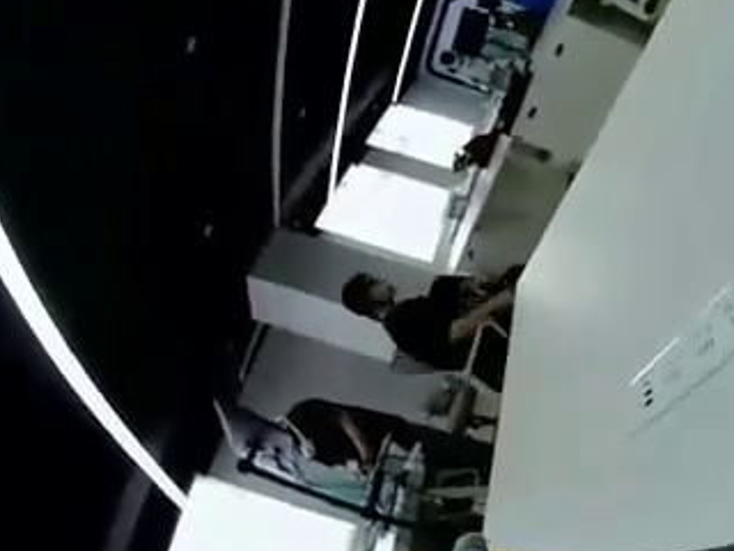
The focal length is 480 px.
the point at (721,164) distance to camera ... 0.35 m
closer to viewer the point at (168,448) vs the point at (680,322) ... the point at (680,322)
lens-to-point at (400,393) distance ... 4.71 m
